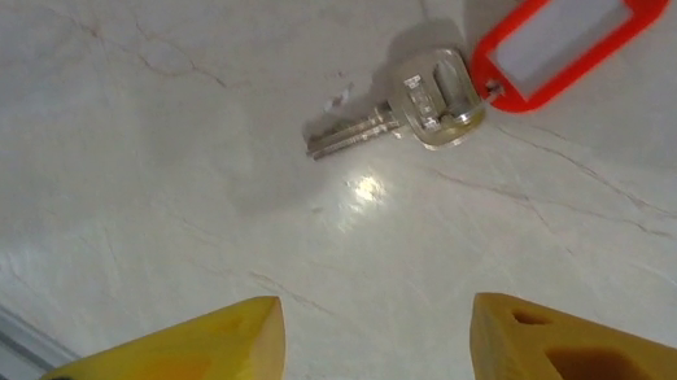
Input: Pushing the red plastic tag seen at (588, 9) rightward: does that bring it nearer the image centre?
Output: No
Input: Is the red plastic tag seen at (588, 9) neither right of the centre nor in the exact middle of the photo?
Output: No
